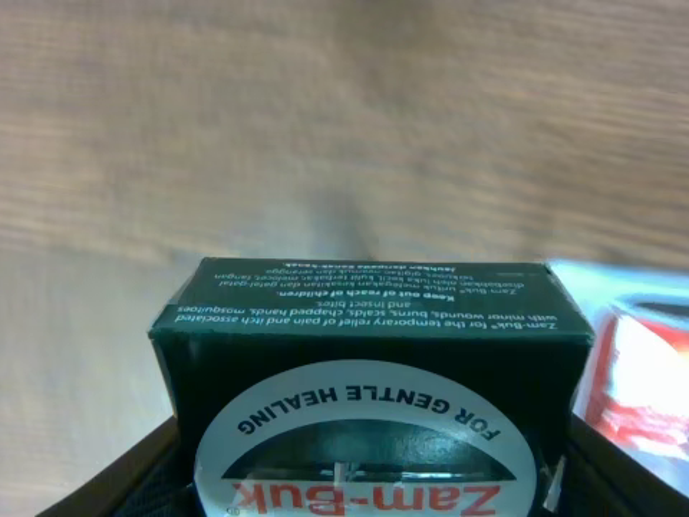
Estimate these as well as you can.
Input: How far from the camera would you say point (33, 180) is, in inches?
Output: Approx. 11.9 in.
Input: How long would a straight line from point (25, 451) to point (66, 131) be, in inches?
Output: Approx. 8.9 in.
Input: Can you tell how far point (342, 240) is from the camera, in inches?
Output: Approx. 11.9 in.
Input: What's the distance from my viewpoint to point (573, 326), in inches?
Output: Approx. 2.5 in.
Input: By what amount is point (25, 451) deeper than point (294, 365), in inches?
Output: Approx. 10.7 in.
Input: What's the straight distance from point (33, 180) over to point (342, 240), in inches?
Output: Approx. 7.9 in.
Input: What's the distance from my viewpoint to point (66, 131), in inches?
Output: Approx. 11.6 in.
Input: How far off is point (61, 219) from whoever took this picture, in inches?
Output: Approx. 12.0 in.
